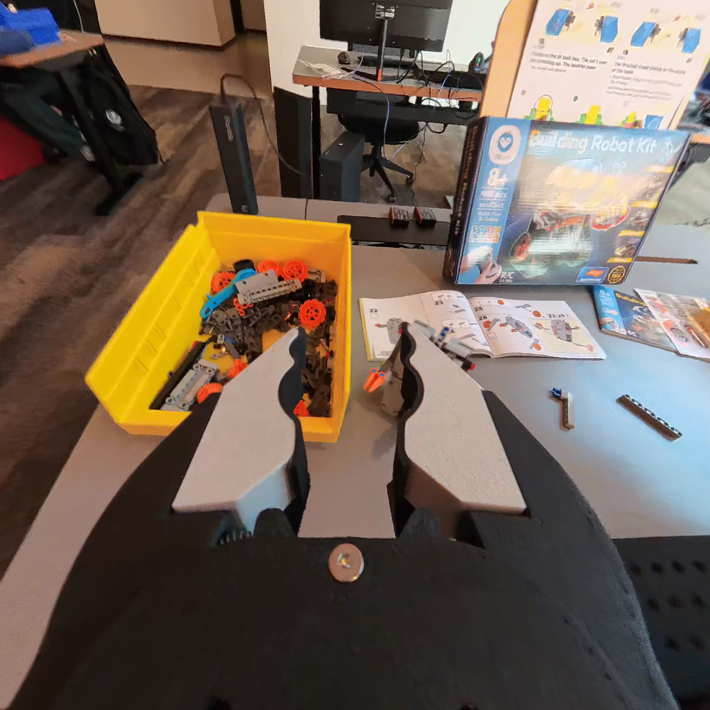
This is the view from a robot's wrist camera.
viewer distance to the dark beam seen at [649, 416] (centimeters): 38
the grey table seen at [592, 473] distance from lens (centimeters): 34
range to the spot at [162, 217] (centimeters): 186
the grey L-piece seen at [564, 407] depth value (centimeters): 39
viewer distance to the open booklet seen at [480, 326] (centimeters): 46
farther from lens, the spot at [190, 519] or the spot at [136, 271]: spot at [136, 271]
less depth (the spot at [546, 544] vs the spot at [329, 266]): spot at [546, 544]
